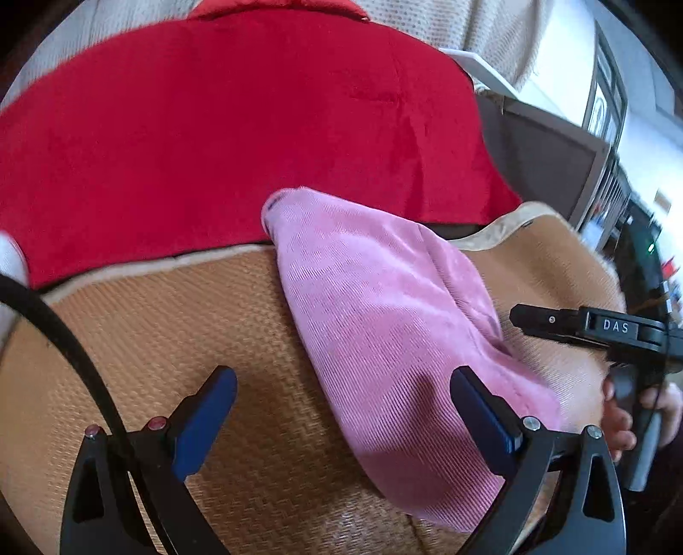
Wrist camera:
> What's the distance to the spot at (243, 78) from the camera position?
33.9cm
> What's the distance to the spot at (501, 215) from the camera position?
59.0cm
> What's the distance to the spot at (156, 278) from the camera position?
30.6cm
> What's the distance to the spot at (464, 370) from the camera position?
10.6cm
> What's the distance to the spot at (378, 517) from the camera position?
14.3cm
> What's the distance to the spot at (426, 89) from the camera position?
46.9cm
